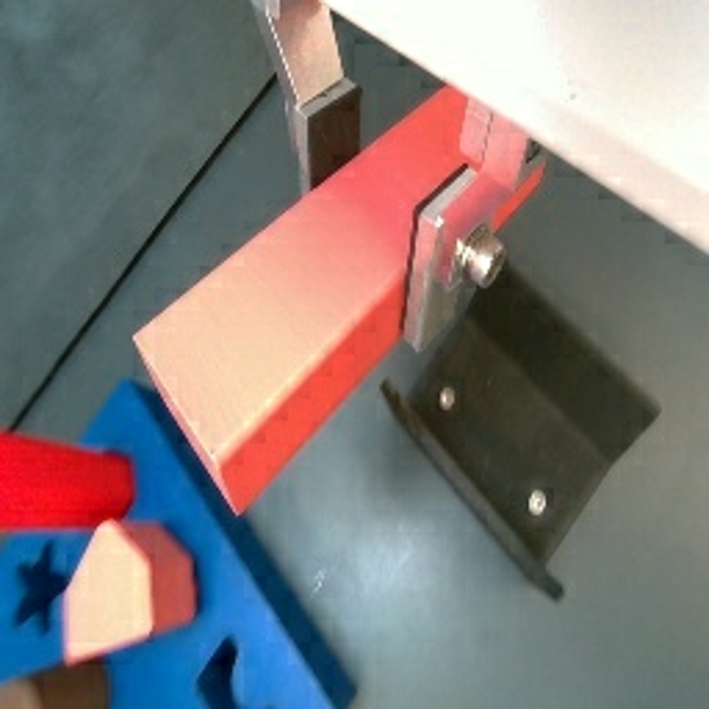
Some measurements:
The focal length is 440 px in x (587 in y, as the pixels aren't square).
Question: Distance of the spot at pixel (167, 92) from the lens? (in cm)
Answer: The camera is 37.2 cm from the spot at pixel (167, 92).

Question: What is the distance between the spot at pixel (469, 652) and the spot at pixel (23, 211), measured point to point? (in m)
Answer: It comes to 0.423 m.

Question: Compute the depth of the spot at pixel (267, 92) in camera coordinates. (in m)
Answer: Looks like 0.409 m.

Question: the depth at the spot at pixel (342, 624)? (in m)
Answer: 0.297 m or so.

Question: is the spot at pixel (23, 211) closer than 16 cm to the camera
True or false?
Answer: false

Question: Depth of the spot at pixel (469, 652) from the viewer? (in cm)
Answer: I'd estimate 27.6 cm.

